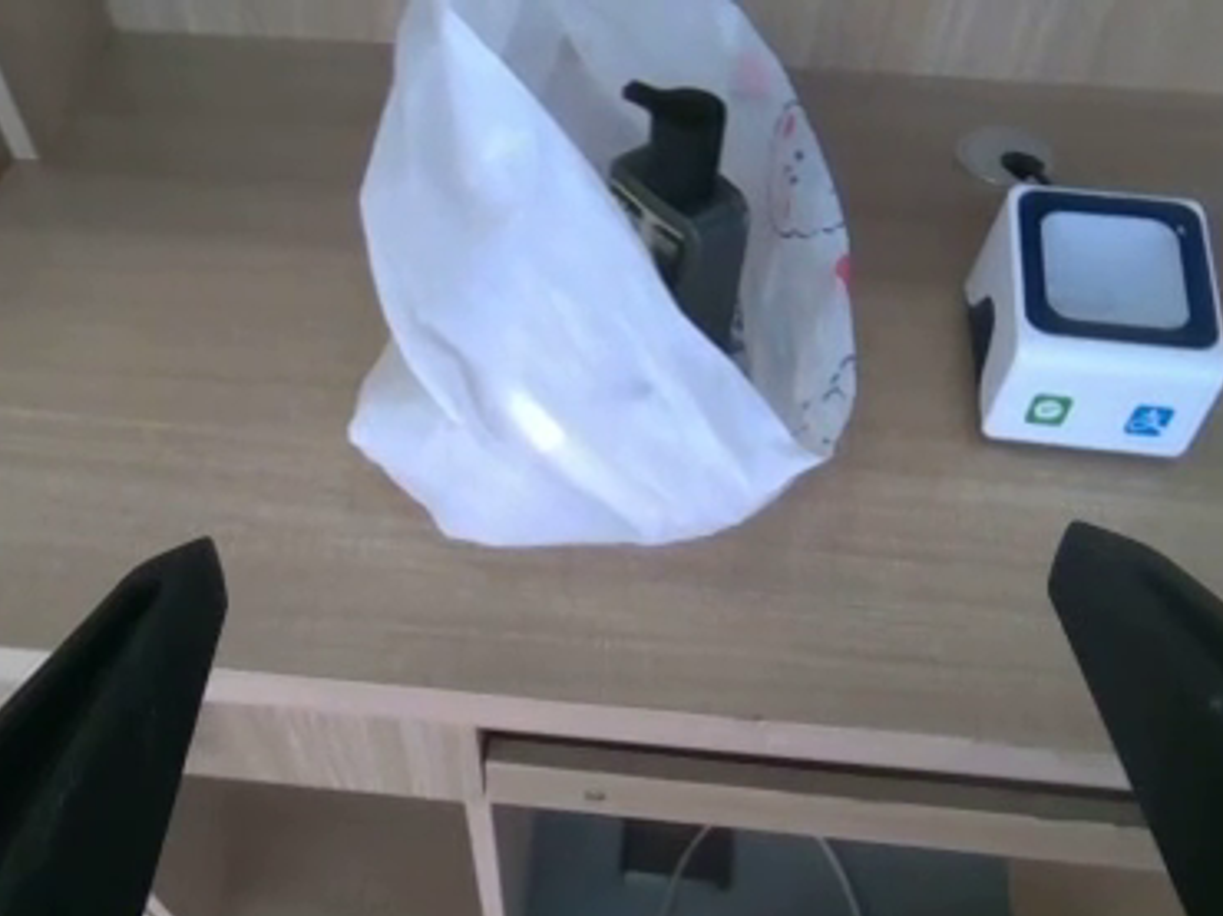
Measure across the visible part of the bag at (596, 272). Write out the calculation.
Real size ~ 21.2 cm
Edge pixels: (375, 272), (847, 272)
Apparent size = 847 - 375 = 472 px
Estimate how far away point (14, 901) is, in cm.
8.2
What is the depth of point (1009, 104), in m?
0.66
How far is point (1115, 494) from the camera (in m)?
0.49
